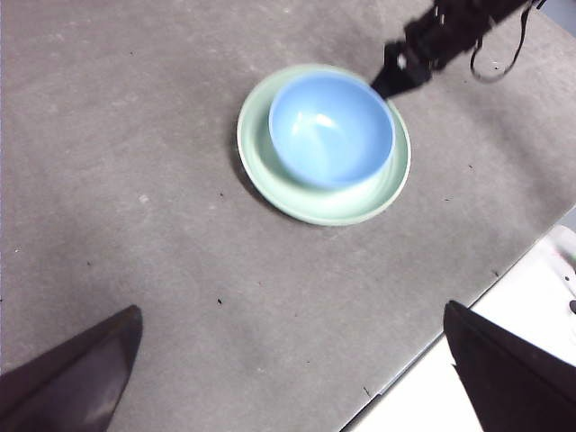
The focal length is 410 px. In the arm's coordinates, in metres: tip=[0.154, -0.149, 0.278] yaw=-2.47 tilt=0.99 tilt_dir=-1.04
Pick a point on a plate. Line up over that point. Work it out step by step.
Plate: at (270, 172)
Going straight down, the gripper lands: below the picture
Offset right in the picture ≈ 0.019 m
Offset up in the picture ≈ 0.266 m
Picture right, in the arm's axes = (cos(yaw), sin(yaw)) = (cos(-2.47), sin(-2.47)) = (-0.783, -0.622)
Picture up, in the arm's axes = (-sin(yaw), cos(yaw)) = (0.622, -0.783)
Move = offset right × picture right + offset up × picture up = 0.019 × (-0.783, -0.622) + 0.266 × (0.622, -0.783) = (0.151, -0.220) m
Goal = tip + move = (0.154, -0.149) + (0.151, -0.220) = (0.305, -0.369) m
Length of the move = √(0.151² + (-0.220)²) = 0.267 m
Lined up before the move (within 0.02 m)? 0.267 ≥ 0.02, so no
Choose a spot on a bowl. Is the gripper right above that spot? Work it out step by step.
Bowl: at (330, 129)
Going straight down, the gripper lands: below the picture
Offset right in the picture ≈ 0.093 m
Offset up in the picture ≈ 0.342 m
Picture right, in the arm's axes = (cos(yaw), sin(yaw)) = (cos(-2.47), sin(-2.47)) = (-0.783, -0.622)
Picture up, in the arm's axes = (-sin(yaw), cos(yaw)) = (0.622, -0.783)
Move = offset right × picture right + offset up × picture up = 0.093 × (-0.783, -0.622) + 0.342 × (0.622, -0.783) = (0.140, -0.326) m
Goal = tip + move = (0.154, -0.149) + (0.140, -0.326) = (0.294, -0.475) m
Length of the move = √(0.140² + (-0.326)²) = 0.355 m
Lined up (within 0.02 m)? 0.355 ≥ 0.02, so no
